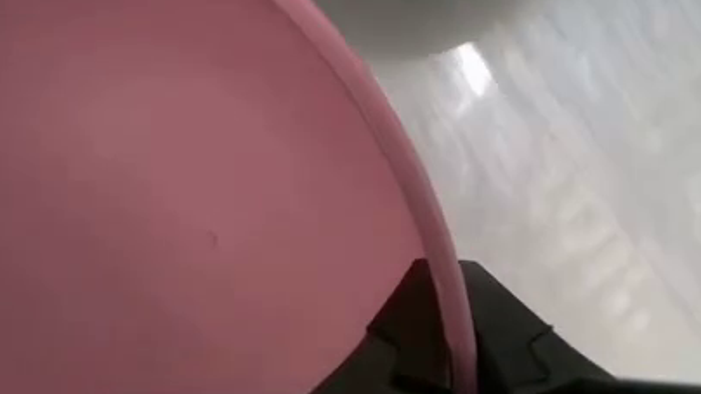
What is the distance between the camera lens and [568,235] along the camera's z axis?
228mm

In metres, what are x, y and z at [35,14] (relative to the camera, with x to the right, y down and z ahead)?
(-0.065, -0.038, 0.118)

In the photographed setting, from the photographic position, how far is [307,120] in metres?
0.110

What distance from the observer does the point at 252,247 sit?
5.03 inches

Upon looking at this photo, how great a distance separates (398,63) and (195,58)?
128mm

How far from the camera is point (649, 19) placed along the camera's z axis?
0.221m

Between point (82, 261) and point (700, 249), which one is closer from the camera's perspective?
point (82, 261)

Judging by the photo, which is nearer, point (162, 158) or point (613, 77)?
point (162, 158)

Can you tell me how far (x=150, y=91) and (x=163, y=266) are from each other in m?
0.042

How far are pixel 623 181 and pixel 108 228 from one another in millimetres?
193

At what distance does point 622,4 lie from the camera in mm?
221

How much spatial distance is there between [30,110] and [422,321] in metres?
0.104

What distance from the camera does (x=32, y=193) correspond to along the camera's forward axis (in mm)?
136

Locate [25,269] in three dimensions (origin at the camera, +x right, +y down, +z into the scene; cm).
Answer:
(-8.0, 1.8, 14.1)

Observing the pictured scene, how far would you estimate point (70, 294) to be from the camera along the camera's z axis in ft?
0.465

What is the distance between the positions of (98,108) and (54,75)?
11 mm

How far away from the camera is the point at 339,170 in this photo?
11.2 centimetres

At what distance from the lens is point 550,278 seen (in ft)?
0.754

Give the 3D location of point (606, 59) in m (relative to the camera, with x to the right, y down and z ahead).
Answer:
(0.105, -0.056, 0.223)

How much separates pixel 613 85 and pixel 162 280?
0.614ft

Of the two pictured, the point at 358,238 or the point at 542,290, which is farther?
the point at 542,290
